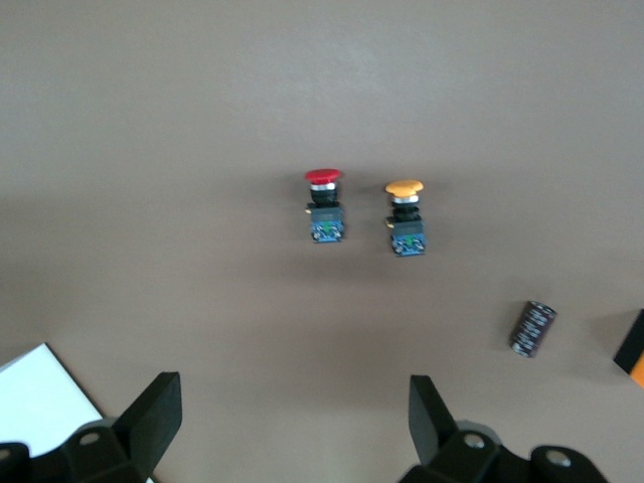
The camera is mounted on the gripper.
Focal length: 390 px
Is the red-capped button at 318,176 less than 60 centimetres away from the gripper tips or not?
Yes.
